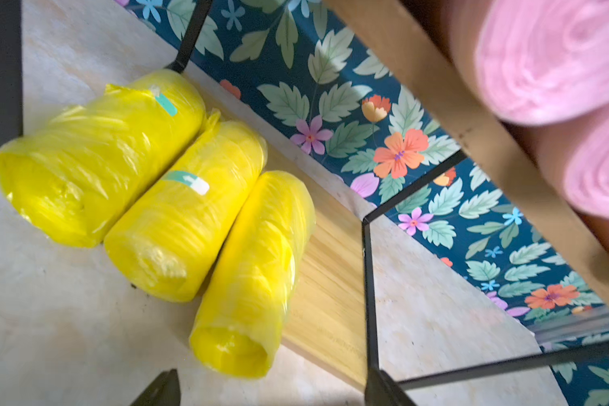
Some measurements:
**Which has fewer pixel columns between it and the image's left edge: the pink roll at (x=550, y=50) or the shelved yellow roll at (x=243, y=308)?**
the shelved yellow roll

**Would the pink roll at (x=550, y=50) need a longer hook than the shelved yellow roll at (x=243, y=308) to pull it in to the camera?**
no

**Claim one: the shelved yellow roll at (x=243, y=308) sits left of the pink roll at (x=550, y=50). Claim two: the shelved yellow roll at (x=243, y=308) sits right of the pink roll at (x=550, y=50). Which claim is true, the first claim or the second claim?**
the first claim

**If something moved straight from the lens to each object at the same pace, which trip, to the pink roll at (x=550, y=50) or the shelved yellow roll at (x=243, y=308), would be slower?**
the shelved yellow roll

